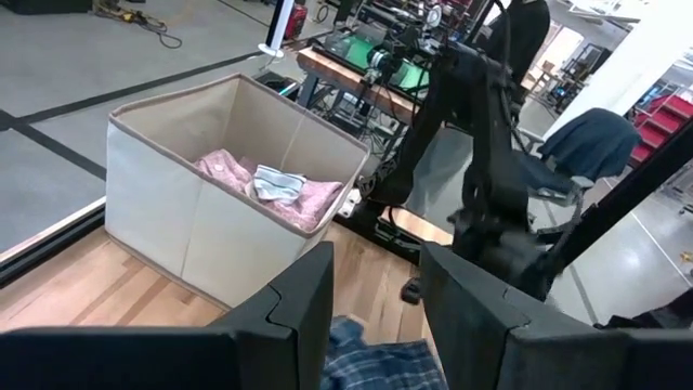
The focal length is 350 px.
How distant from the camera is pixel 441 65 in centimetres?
57.7

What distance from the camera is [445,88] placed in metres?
0.59

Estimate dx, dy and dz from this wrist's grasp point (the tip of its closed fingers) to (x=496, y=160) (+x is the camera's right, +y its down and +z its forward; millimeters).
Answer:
(180, -67, 341)

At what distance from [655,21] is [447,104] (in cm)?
423.2

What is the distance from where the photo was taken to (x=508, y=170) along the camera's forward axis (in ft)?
1.47

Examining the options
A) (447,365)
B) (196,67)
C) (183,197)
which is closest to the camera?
(447,365)

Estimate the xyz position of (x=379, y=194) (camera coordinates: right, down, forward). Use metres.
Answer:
(0.064, -0.007, 0.741)

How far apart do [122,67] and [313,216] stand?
2.83m

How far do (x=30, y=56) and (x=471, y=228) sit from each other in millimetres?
3051

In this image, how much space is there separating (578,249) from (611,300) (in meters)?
2.83

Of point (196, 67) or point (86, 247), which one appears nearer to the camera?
point (86, 247)

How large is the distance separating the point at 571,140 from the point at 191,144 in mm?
3278

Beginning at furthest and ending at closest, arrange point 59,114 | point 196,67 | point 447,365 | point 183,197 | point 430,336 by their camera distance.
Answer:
point 196,67
point 59,114
point 430,336
point 183,197
point 447,365

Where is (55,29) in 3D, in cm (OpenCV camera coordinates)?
(-223.5, -128.1, 264.5)

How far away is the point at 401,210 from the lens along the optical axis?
90.3 cm

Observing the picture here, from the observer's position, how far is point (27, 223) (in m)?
1.42

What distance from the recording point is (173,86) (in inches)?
107.42

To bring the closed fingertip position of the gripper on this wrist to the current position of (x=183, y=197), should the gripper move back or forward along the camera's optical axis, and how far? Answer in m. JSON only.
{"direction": "forward", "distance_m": 0.336}

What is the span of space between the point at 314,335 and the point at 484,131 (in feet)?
1.52

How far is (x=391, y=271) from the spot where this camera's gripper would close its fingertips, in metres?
0.64

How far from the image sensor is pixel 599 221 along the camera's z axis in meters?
0.62

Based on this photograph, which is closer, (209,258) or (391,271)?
(209,258)

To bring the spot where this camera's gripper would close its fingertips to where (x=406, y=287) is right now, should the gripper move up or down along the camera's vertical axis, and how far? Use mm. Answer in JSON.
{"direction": "down", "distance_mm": 122}

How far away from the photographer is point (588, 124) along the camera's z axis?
9.492 ft

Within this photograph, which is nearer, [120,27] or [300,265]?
[300,265]

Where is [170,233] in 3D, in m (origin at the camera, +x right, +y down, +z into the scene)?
(-0.248, 0.049, 0.484)

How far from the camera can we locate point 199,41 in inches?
141.53
